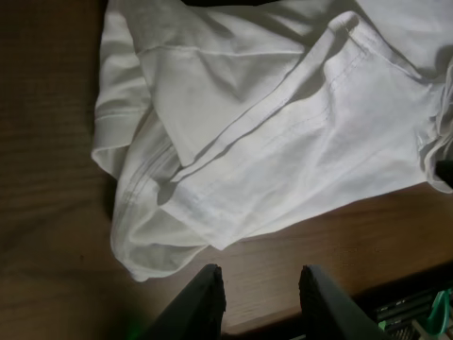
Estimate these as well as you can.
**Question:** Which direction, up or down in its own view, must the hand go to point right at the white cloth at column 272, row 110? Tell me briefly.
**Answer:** Needs to go up.

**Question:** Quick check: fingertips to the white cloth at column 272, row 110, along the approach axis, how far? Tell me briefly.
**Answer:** The white cloth at column 272, row 110: 10.2 cm.

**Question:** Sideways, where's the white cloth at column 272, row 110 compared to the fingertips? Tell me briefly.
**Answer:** Just about 0.6 cm to the right.

